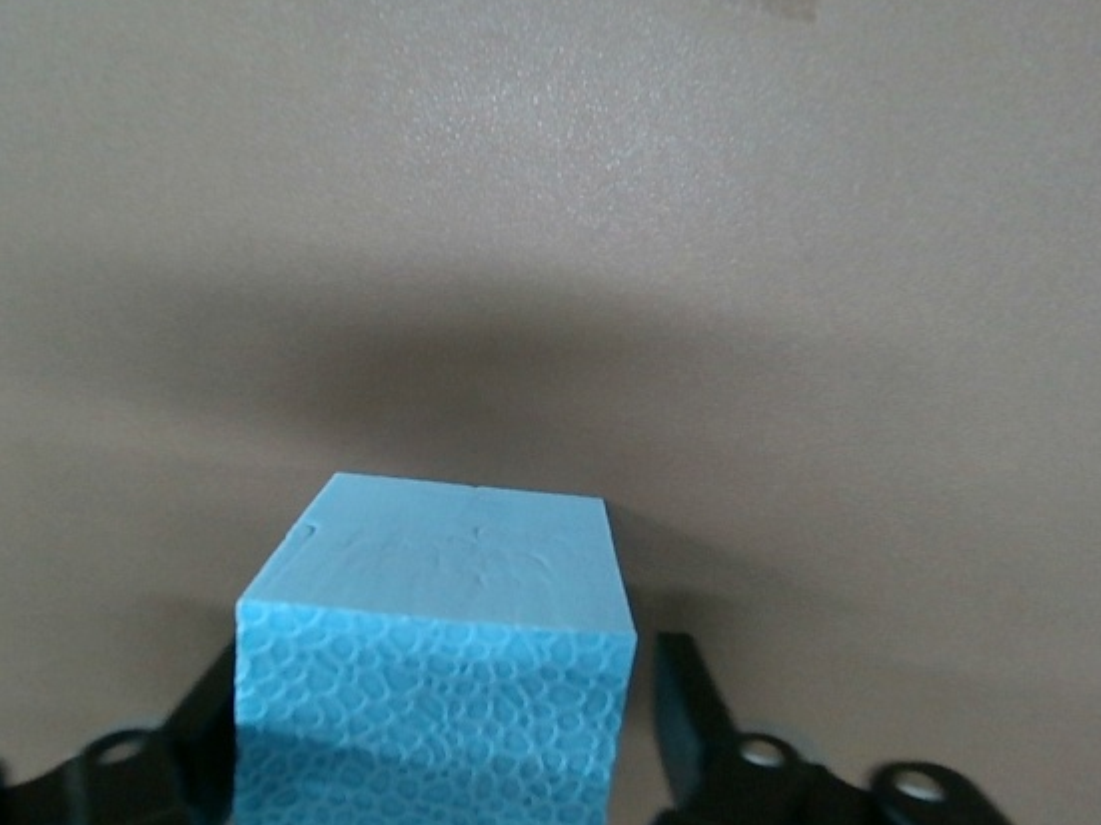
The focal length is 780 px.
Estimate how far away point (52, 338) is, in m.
0.162
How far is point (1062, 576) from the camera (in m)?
0.168
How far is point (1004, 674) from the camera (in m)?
0.173
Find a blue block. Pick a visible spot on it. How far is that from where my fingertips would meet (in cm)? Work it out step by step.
Where the fingertips would meet: at (467, 658), depth ≈ 16.4 cm
Blue block: at (436, 632), depth ≈ 11.4 cm
Ahead = object depth - fingertip depth = 11.4 - 16.4 = -5.0 cm
Right of the fingertips ≈ -0.1 cm
Down from the fingertips ≈ -2.3 cm
Straight-line distance = √(ahead² + right² + down²) = √((-5.0)² + (-0.1)² + (-2.3)²) = 5.5 cm
